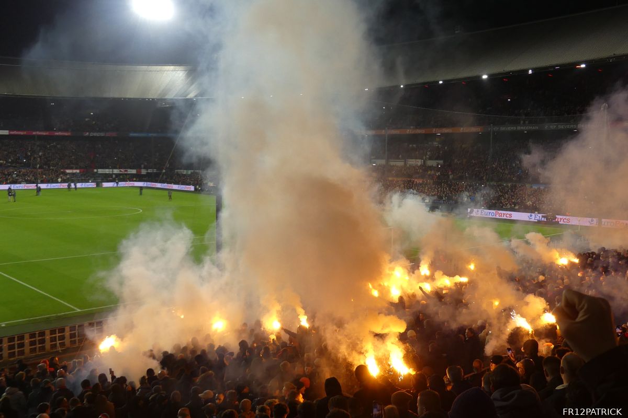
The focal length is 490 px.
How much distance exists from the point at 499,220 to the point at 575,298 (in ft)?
94.6

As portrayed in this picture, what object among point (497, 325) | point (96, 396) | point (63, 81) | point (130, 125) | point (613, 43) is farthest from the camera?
point (130, 125)

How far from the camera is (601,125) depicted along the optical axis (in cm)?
2072

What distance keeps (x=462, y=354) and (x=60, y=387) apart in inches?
191

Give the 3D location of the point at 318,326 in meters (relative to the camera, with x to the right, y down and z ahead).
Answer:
(0.08, 1.86, 7.77)

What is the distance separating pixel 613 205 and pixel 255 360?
17.2m

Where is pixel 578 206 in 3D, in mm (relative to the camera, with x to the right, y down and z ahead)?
(11972, -130, 22297)

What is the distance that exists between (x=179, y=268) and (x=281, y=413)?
968 centimetres

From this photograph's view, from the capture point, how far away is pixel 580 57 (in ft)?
82.5

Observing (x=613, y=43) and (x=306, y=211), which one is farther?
(x=613, y=43)

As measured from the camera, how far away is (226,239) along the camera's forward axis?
1087 cm

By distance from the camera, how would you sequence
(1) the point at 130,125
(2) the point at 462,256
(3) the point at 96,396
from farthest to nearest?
1. (1) the point at 130,125
2. (2) the point at 462,256
3. (3) the point at 96,396

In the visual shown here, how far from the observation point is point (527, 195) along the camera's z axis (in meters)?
28.9

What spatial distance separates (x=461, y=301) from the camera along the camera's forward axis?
30.1 ft

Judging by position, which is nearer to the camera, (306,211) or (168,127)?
(306,211)

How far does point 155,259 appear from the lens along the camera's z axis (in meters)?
13.2

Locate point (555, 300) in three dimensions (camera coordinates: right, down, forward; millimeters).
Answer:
(4121, 1567, 8406)

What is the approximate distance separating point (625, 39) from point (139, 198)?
31.8 meters

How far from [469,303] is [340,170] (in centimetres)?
344

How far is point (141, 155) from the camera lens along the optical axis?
2099 inches

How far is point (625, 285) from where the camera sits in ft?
31.4

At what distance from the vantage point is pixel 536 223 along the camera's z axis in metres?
27.0

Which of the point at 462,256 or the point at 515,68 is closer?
the point at 462,256
